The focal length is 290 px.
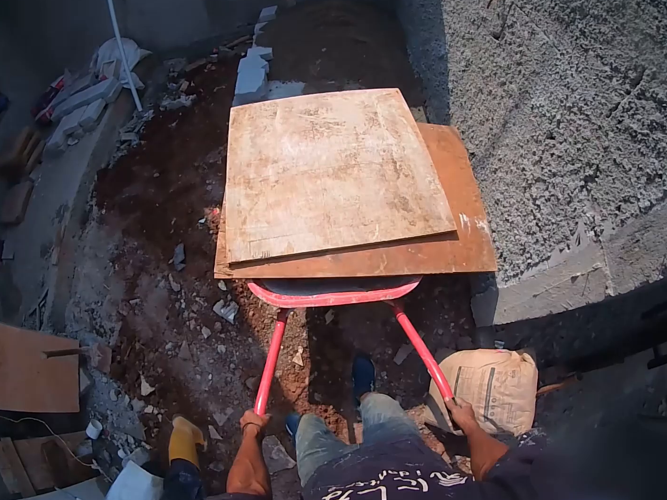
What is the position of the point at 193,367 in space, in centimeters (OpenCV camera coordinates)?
(-75.2, 64.4, 134.8)

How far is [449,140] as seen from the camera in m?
1.141

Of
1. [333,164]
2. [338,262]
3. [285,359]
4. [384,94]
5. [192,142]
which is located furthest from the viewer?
[192,142]

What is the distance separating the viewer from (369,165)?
3.484 ft

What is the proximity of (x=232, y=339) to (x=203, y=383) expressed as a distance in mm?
310

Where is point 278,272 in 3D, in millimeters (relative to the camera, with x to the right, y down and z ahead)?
(-179, 73, 937)

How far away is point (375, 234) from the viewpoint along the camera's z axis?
963 millimetres

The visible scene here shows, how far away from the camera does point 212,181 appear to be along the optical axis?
5.606ft

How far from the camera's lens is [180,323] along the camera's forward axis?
1.435 m

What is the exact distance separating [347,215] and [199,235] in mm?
986

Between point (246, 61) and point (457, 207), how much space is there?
1.901 metres

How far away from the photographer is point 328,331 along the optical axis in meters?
1.416

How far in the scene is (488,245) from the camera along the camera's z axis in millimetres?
974

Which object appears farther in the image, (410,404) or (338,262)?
(410,404)

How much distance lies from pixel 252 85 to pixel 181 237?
115.2 cm

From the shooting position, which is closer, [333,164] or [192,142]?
[333,164]

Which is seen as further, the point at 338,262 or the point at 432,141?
the point at 432,141

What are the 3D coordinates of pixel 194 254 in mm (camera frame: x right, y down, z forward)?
(-764, 24, 1472)

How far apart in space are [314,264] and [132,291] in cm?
127.3

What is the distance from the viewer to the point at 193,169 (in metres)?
1.804

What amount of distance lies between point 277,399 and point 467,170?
1.374 metres

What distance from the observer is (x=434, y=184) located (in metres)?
1.021

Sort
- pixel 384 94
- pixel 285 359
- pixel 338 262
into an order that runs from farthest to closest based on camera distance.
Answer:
pixel 285 359 → pixel 384 94 → pixel 338 262
